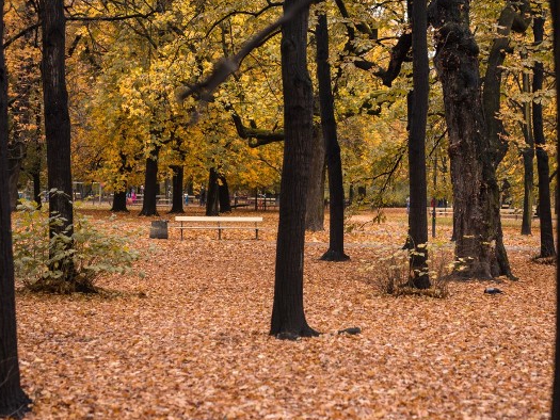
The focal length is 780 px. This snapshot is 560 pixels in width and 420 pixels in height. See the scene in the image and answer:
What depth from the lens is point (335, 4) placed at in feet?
54.8

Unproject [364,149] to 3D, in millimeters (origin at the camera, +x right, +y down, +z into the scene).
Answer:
(3705, -2642, 34066)

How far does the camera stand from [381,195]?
57.4 ft

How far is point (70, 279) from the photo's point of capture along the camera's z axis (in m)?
12.1

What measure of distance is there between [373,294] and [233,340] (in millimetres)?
4393

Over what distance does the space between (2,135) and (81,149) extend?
36.4 metres

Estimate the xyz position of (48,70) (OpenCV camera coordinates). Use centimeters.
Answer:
(-342, -206, 1191)

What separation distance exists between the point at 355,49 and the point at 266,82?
236 inches

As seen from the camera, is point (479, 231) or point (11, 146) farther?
point (11, 146)

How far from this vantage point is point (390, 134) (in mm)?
22685

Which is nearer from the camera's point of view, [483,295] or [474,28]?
[483,295]

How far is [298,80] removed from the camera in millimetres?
8874

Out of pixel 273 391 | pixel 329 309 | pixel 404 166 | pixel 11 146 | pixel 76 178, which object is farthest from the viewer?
pixel 76 178

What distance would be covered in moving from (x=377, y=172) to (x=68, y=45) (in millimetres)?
15194

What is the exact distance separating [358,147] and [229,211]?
10774mm

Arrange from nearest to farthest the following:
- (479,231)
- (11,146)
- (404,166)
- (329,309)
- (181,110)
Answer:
(329,309) < (479,231) < (404,166) < (181,110) < (11,146)

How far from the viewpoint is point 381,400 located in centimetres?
667

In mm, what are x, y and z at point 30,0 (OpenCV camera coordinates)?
(-4381, -3688, 14234)

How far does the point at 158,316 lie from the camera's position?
10800 millimetres

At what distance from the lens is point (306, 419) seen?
6065mm

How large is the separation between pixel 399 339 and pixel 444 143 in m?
10.4

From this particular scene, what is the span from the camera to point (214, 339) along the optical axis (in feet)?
30.1
